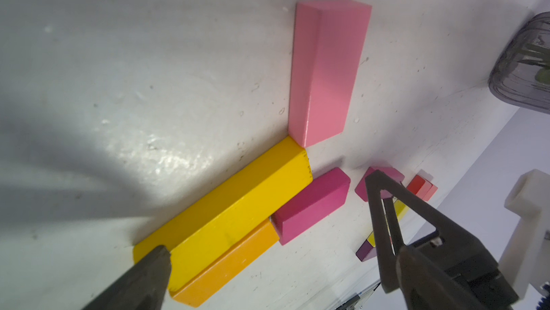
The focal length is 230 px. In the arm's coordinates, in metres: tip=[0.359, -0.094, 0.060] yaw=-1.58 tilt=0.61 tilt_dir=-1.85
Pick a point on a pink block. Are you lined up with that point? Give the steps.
Pink block: pixel (331, 24)
Where the gripper would land, going straight down: (254, 206)
Error right in the picture: about 0.036 m
Error up in the picture: about 0.077 m
Picture right, in the arm's axes = (cos(yaw), sin(yaw)) = (cos(-1.58), sin(-1.58)) = (-0.009, -1.000)
Picture up, in the arm's axes = (-sin(yaw), cos(yaw)) = (1.000, -0.009)
Move = error right * picture right + error up * picture up = 0.036 * (-0.009, -1.000) + 0.077 * (1.000, -0.009) = (0.077, -0.037) m
New position = tip + move = (0.359, -0.094) + (0.077, -0.037) = (0.436, -0.131) m
Length of the move = sqrt(0.077^2 + (-0.037)^2) = 0.085 m
Lined up (within 0.02 m)? 0.085 >= 0.02, so no
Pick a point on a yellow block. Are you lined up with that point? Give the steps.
Yellow block: pixel (200, 234)
Where the gripper would land, going straight down: (254, 206)
Error right in the picture: about -0.026 m
Error up in the picture: about 0.001 m
Picture right, in the arm's axes = (cos(yaw), sin(yaw)) = (cos(-1.58), sin(-1.58)) = (-0.009, -1.000)
Picture up, in the arm's axes = (-sin(yaw), cos(yaw)) = (1.000, -0.009)
Move = error right * picture right + error up * picture up = -0.026 * (-0.009, -1.000) + 0.001 * (1.000, -0.009) = (0.001, 0.026) m
New position = tip + move = (0.359, -0.094) + (0.001, 0.026) = (0.360, -0.068) m
Length of the move = sqrt(0.001^2 + 0.026^2) = 0.026 m
Lined up (within 0.02 m)? 0.026 >= 0.02, so no
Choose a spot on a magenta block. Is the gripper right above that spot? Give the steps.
Magenta block: pixel (360, 190)
Where the gripper would land, going straight down: (254, 206)
Error right in the picture: about 0.109 m
Error up in the picture: about -0.070 m (as if seen from straight overhead; perspective puts the point's pixel above the landing spot)
Picture right, in the arm's axes = (cos(yaw), sin(yaw)) = (cos(-1.58), sin(-1.58)) = (-0.009, -1.000)
Picture up, in the arm's axes = (-sin(yaw), cos(yaw)) = (1.000, -0.009)
Move = error right * picture right + error up * picture up = 0.109 * (-0.009, -1.000) + (-0.070) * (1.000, -0.009) = (-0.071, -0.108) m
New position = tip + move = (0.359, -0.094) + (-0.071, -0.108) = (0.288, -0.202) m
Length of the move = sqrt((-0.071)^2 + (-0.108)^2) = 0.129 m
Lined up (within 0.02 m)? 0.129 >= 0.02, so no
